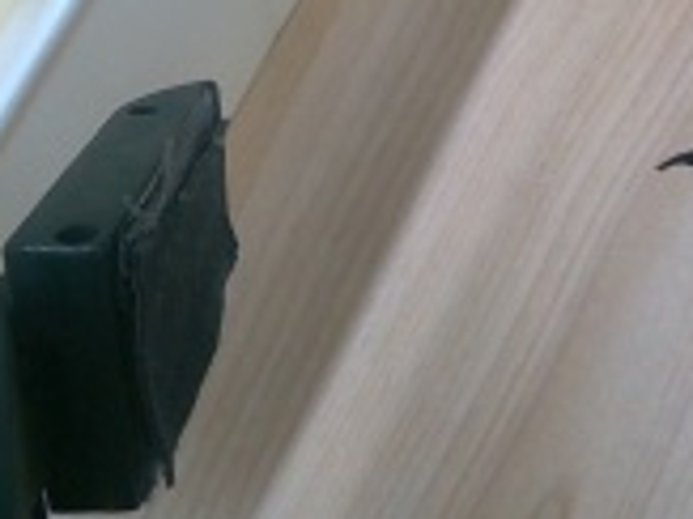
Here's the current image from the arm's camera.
camera to the spot at pixel (x=244, y=6) distance pls
Seen from the camera, the spot at pixel (x=244, y=6) lies at a depth of 169 mm.
Along the viewing direction, how far away is the spot at pixel (x=440, y=287)?
From where the picture was taken, the spot at pixel (x=440, y=287) is about 180 mm away.
Tell me how far into the scene the spot at pixel (x=14, y=465) sits, measured from the camera.
The spot at pixel (x=14, y=465) appears at a camera distance of 62 mm.
How far is the spot at pixel (x=423, y=95) from where the picture was taken?
The camera is separated from the spot at pixel (x=423, y=95) by 188 mm.
Is the spot at pixel (x=286, y=478) further away from the camera than the spot at pixel (x=57, y=419)? Answer yes or no.
Yes.
How far into the scene is the spot at pixel (x=197, y=457), counting from the camera?
The camera's distance to the spot at pixel (x=197, y=457) comes out to 181 mm.
how far is the spot at pixel (x=440, y=287) from the spot at pixel (x=423, y=95) in real life
The estimated distance from the spot at pixel (x=440, y=287) to the spot at pixel (x=423, y=95) is 40 mm.
What distance is there between the spot at pixel (x=197, y=457) and the spot at pixel (x=14, y=465)?
The distance of the spot at pixel (x=197, y=457) from the spot at pixel (x=14, y=465) is about 122 mm.
